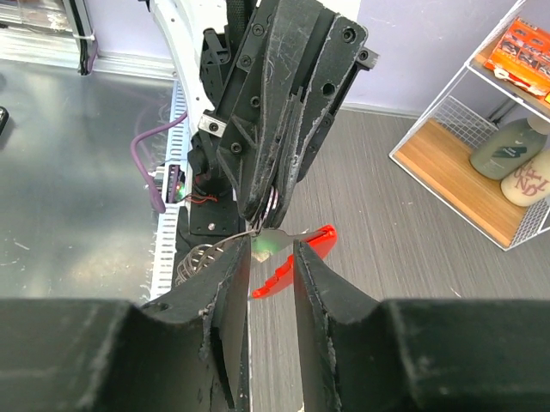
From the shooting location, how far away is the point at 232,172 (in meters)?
0.20

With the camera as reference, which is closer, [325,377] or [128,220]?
[325,377]

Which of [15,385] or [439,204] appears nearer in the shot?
[15,385]

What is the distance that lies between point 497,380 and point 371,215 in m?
0.62

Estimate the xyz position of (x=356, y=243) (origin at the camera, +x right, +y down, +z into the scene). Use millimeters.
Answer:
(142, 67, 596)

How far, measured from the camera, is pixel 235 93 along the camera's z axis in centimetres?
21.2

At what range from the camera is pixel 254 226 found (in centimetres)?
15.3

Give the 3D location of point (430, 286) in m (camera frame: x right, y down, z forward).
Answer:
(0.269, 0.141, 0.585)

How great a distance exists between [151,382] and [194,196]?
20.83 inches

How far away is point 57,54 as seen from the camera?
2.159 ft

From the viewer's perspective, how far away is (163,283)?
48.6 centimetres

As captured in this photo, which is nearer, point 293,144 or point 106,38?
point 293,144

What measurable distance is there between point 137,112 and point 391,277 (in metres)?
0.55

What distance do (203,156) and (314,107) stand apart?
1.039 ft

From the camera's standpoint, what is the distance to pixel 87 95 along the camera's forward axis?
0.62 metres

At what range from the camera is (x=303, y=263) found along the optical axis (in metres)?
0.11

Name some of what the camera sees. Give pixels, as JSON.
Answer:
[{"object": "green key", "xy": [273, 243]}]

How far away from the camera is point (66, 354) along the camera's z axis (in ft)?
0.10
